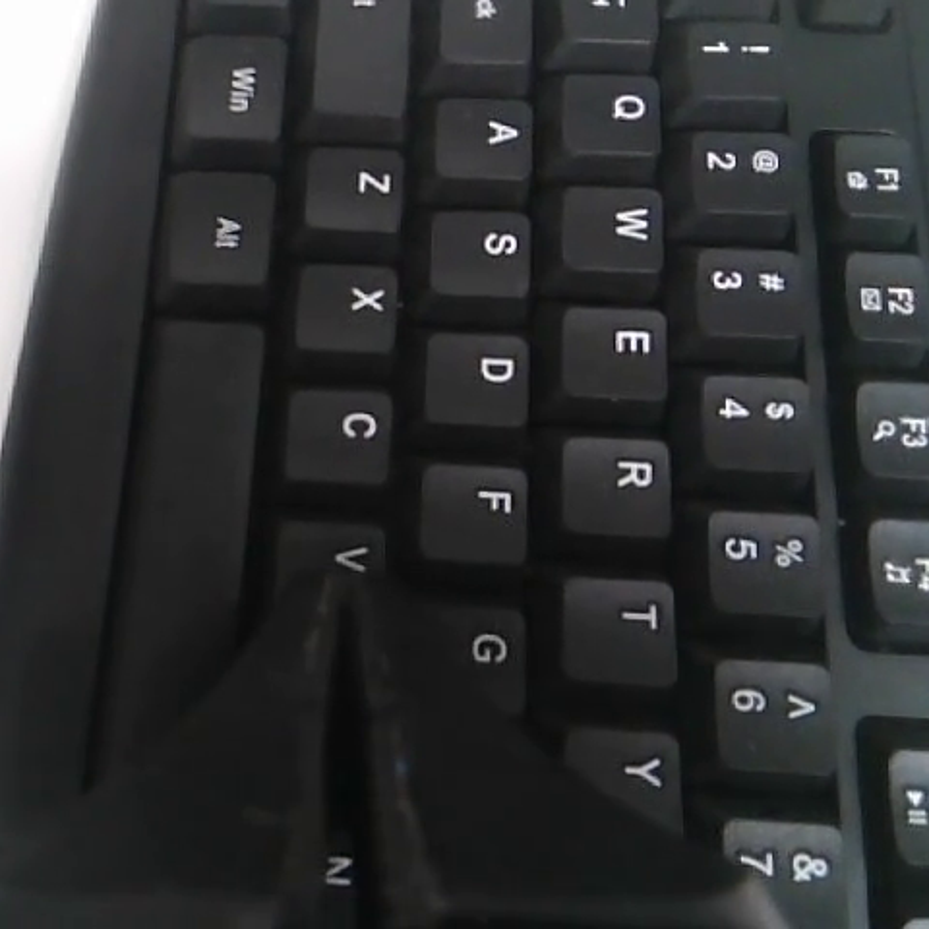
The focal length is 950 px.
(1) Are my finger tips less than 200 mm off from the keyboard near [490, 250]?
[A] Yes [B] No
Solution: A
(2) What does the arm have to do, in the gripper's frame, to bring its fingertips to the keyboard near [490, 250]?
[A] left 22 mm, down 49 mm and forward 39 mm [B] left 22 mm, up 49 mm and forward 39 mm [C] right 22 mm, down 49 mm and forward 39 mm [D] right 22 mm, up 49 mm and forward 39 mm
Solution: D
